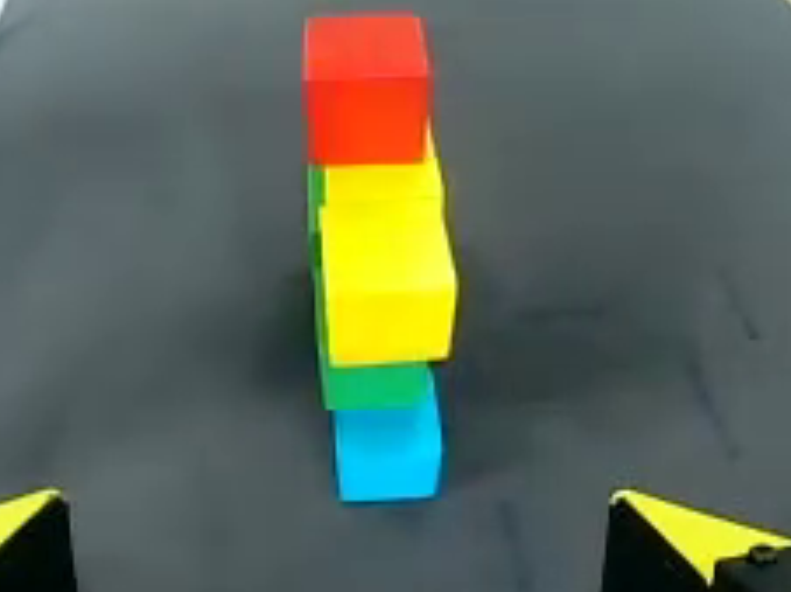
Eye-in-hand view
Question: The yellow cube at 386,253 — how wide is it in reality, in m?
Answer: 0.030 m.

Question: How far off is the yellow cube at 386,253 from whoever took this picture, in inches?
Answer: 6.9 in.

